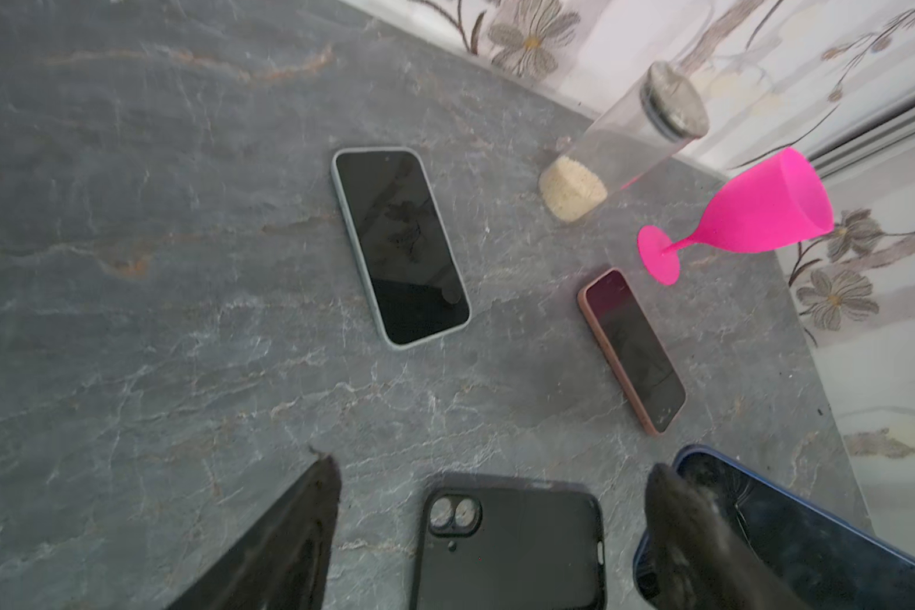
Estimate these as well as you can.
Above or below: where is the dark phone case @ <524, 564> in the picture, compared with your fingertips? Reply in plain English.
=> The dark phone case @ <524, 564> appears below the fingertips in the picture.
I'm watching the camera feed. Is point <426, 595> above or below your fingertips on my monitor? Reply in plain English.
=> In the shot, point <426, 595> is below the fingertips.
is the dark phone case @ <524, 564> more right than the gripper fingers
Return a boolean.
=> True
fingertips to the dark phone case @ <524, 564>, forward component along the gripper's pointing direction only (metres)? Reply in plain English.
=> The remaining forward travel before the fingers are even with the dark phone case @ <524, 564> is 0.090 m.
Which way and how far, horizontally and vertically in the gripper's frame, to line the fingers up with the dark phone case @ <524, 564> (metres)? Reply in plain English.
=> To center the dark phone case @ <524, 564> on the tool axis, the gripper moves 0.023 m to the right and 0.211 m down.
